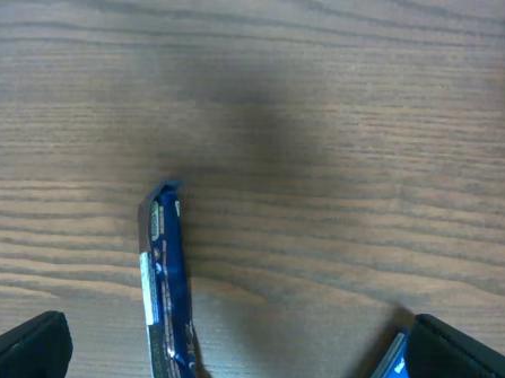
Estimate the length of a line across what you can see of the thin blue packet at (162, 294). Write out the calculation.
Real size ≈ 2.7 cm
Opposite edges: (144, 297), (189, 292)
Size in the image = √((189 - 144)² + (297 - 292)²) = 45 px
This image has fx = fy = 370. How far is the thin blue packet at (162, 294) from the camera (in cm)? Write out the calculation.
Distance from the camera = focal length · real size / size in the image = 370 · 2.7 / 45 = 22.2 cm
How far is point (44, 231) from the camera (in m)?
0.25
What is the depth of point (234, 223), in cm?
24.8
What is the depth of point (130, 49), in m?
0.29
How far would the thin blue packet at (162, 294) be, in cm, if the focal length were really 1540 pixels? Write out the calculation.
Distance from the camera = focal length · real size / size in the image = 1540 · 2.7 / 45 = 92.4 cm
